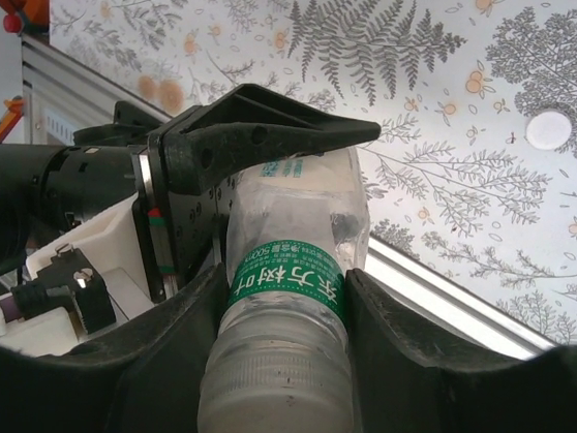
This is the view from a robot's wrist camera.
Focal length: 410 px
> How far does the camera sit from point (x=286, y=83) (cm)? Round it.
41 centimeters
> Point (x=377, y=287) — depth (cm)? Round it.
12 centimeters
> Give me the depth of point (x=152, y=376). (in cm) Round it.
7 centimeters
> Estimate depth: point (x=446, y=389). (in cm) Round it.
5 centimeters
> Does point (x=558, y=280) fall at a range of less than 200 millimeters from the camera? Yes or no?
no
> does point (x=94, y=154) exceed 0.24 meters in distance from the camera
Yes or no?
no
